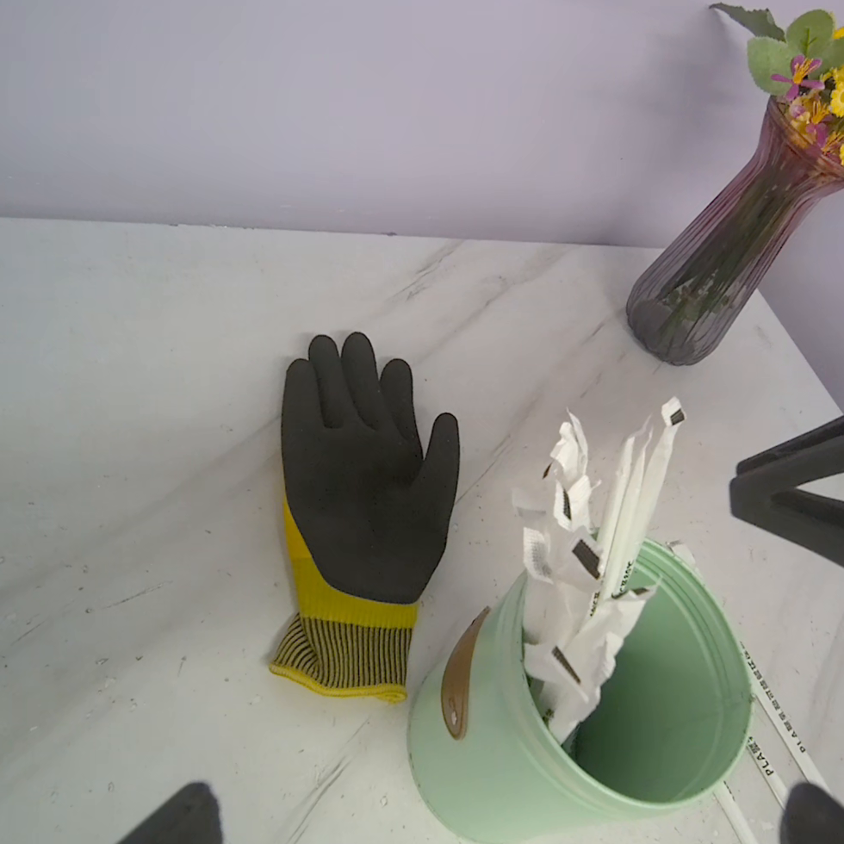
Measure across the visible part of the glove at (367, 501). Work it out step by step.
Physical span ≈ 22.0 cm
Edge pixels: (358, 695), (374, 356)
Apparent span = √((374 − 358)² + (695 − 356)²) = 339 px
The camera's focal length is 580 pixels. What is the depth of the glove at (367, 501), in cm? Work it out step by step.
Depth = focal length × physical span ÷ apparent span = 580 × 22.0 ÷ 339 = 37.6 cm
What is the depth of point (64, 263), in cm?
38.4
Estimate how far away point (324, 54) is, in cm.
40.9
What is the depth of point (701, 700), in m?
0.258
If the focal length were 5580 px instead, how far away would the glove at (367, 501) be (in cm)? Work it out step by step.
Depth = focal length × physical span ÷ apparent span = 5580 × 22.0 ÷ 339 = 362.1 cm
